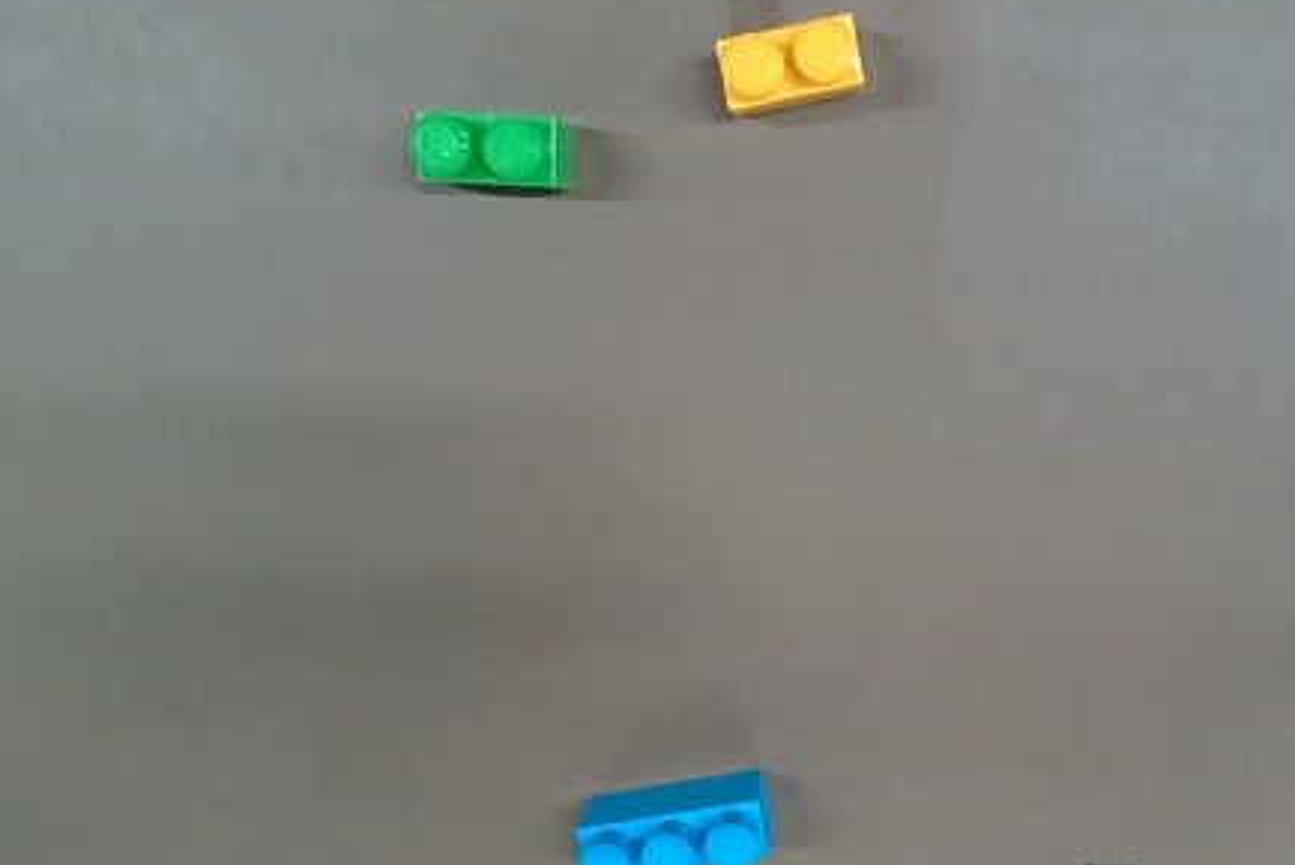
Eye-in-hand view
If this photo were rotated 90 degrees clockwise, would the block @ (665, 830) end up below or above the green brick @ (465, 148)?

Below.

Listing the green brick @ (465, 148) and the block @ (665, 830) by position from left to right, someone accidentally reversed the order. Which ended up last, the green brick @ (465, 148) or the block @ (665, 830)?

The green brick.

